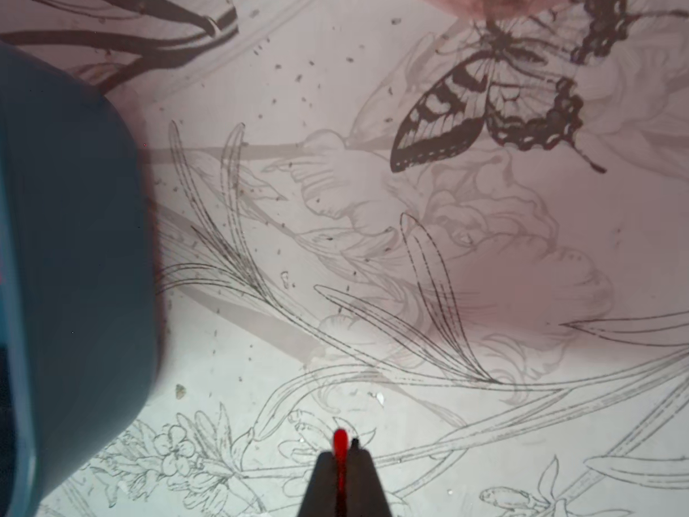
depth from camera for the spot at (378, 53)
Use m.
0.13 m
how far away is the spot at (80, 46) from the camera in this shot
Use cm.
16 cm
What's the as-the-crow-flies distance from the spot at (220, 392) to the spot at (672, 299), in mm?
165 mm
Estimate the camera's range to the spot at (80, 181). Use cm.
12 cm
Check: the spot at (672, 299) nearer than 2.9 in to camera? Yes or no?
no
